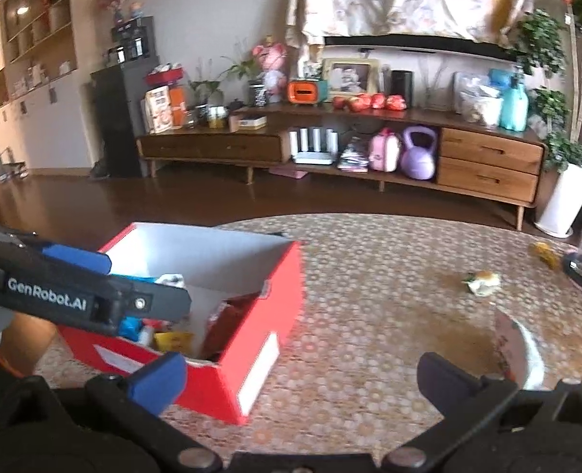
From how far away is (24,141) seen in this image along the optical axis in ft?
10.667

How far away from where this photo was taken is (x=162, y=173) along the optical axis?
2600 millimetres

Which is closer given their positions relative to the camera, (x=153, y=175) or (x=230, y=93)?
(x=230, y=93)

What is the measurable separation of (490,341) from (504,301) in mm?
95

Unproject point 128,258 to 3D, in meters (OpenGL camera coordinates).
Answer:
(-0.261, -0.030, -0.531)

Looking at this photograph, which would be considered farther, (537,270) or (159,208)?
(159,208)

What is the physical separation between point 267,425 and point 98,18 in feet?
10.670

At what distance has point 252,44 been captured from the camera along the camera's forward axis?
2.058 m

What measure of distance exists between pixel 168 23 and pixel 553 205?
2.741 meters

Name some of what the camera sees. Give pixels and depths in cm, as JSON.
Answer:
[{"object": "white snack packet", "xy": [515, 345], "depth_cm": 34.1}, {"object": "tablecloth", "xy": [384, 290], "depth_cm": 51.8}]

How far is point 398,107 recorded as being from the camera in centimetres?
173.4

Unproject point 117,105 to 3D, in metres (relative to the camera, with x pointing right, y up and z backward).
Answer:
(-1.278, 0.993, -2.304)

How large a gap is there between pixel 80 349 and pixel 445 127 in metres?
1.643

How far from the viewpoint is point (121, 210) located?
212.2 cm

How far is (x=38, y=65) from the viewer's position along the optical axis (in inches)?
109.64

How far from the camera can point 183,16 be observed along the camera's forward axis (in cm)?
213.8

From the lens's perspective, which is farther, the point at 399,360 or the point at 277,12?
the point at 277,12

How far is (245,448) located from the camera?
31.3cm
